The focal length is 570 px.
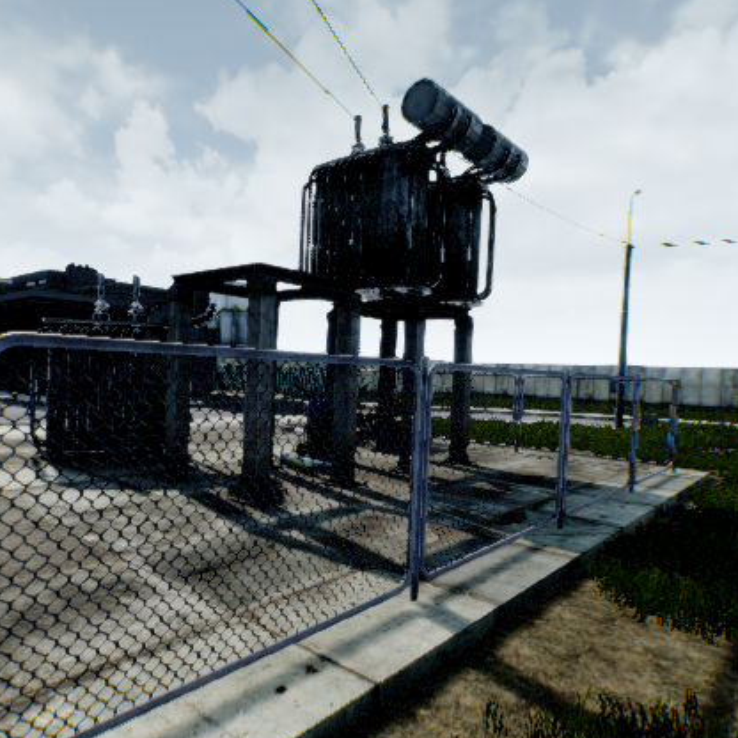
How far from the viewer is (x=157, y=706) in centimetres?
300

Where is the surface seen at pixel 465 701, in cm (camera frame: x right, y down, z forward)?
(65, 229, 393)

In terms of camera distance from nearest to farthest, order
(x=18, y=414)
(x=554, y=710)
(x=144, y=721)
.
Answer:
(x=144, y=721)
(x=554, y=710)
(x=18, y=414)

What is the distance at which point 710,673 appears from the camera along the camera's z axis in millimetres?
4672

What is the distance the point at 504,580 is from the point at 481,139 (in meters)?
10.1

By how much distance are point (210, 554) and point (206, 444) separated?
29.8 feet

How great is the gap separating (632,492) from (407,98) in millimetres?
8614

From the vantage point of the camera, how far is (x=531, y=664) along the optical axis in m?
4.55

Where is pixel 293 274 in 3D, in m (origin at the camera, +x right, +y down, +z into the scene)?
(-1.26, -1.54, 9.19)

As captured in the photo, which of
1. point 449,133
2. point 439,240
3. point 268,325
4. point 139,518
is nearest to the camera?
point 139,518

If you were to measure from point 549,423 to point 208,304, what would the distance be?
17.5m

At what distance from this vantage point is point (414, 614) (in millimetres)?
4878

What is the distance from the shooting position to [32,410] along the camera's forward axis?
1099 cm

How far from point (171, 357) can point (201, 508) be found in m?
3.08

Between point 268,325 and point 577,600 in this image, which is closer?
point 577,600

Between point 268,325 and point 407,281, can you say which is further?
point 407,281

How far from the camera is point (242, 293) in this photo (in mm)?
11040

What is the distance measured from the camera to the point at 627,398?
158 feet

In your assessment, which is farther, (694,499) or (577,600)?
(694,499)

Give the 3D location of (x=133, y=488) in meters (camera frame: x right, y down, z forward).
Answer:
(-3.91, 1.98, 8.95)

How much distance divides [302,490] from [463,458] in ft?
17.4

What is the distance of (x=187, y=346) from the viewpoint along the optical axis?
10.2ft

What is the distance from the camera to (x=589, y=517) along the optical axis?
9.00 meters
